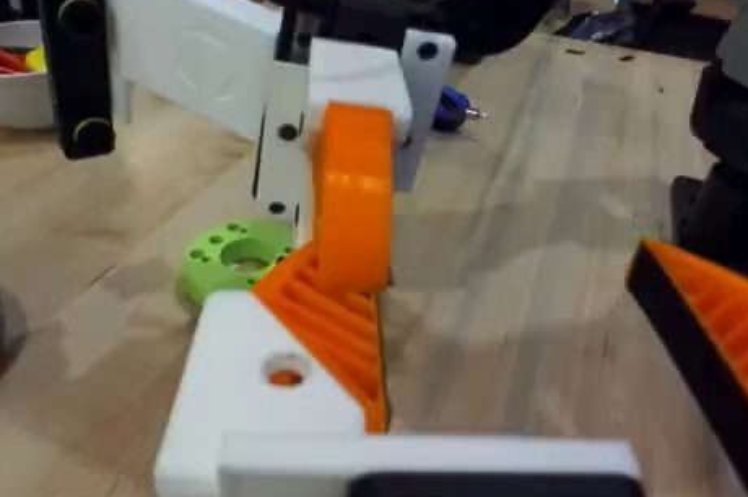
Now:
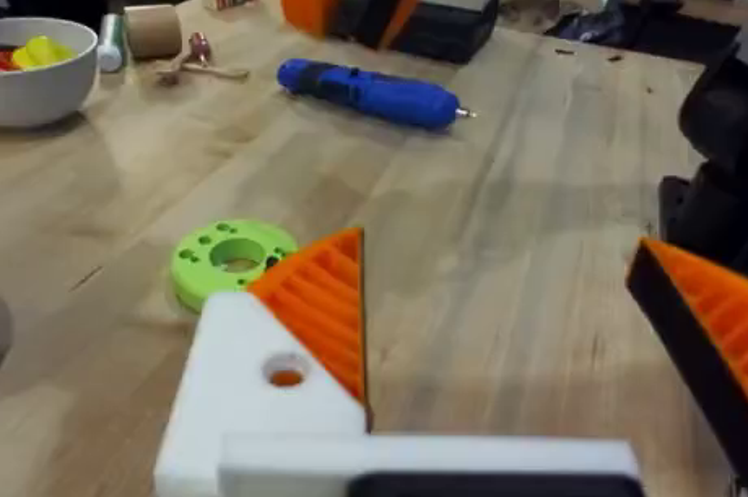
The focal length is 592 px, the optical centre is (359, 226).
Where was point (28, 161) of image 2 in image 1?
[42, 162]
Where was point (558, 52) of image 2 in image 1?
[569, 52]
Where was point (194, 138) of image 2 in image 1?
[205, 139]
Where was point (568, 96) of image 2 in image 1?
[578, 95]
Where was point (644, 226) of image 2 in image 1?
[656, 226]
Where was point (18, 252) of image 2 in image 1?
[32, 251]
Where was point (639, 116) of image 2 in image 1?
[651, 115]
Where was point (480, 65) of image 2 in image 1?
[490, 65]
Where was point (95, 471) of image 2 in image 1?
[107, 468]
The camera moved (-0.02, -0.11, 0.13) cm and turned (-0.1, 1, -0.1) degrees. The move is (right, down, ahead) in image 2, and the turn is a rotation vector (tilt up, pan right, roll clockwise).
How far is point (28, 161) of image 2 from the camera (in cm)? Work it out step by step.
Same point in image 1: (42, 162)
Lens distortion: small
Without the rotation = (42, 162) rotated by (0.1, -1, 0.1) degrees = (29, 160)
Disparity in x = 29 - 28 = 1 px, too small to triangulate
Depth ≈ 52.4 cm
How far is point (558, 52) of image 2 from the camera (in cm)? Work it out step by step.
Same point in image 1: (569, 52)
Lens distortion: small
Without the rotation = (569, 52) rotated by (0.1, -1, 0.1) degrees = (558, 52)
Disparity in x = 558 - 558 = 0 px, too small to triangulate
Depth ≈ 85.4 cm
